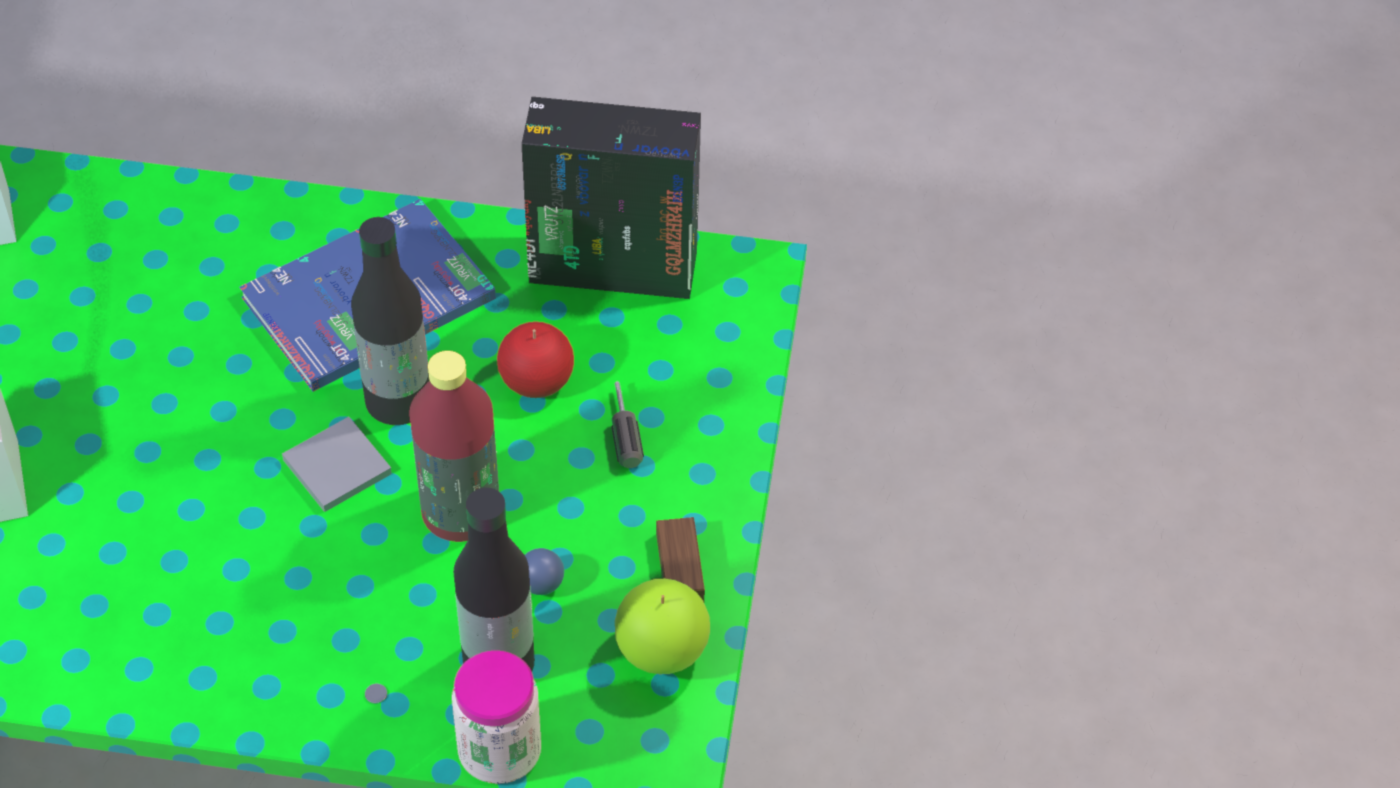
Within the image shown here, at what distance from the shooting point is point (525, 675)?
195.5cm

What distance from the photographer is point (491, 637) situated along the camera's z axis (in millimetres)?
1998

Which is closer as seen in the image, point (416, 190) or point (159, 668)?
point (159, 668)

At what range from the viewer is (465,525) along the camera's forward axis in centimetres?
213.8

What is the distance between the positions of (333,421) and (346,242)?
0.198 meters

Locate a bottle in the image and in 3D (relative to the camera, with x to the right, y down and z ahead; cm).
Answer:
(388, 327), at (-26.5, -5.6, 212.0)

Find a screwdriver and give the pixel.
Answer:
(626,435)

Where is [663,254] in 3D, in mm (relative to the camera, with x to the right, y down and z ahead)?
(-33, -127, 2278)

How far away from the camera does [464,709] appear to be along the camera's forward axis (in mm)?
1939

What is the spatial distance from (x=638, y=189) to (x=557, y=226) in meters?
0.096

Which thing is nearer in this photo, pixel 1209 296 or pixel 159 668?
pixel 159 668

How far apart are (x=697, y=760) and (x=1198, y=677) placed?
3.499 feet

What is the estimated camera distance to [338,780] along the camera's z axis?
2040 millimetres

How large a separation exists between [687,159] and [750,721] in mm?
914

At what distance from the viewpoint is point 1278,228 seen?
3349 millimetres

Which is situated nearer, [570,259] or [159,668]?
[159,668]

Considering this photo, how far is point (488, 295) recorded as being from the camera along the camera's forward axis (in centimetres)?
231.1

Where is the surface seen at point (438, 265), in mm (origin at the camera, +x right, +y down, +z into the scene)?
(-243, -120, 2324)

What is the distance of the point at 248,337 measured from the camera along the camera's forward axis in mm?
2288
